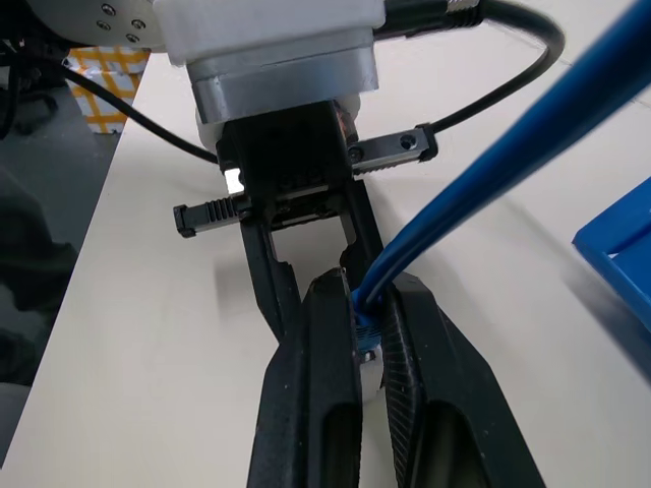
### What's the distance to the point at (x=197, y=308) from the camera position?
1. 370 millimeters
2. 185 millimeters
2.

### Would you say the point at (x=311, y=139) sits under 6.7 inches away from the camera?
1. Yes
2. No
1.

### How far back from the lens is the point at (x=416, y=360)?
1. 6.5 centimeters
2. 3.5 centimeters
1.

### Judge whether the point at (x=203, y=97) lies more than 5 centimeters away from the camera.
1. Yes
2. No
1.

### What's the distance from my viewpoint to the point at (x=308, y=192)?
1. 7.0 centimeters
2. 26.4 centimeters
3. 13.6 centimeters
3.

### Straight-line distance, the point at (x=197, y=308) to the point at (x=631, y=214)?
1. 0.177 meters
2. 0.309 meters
1.

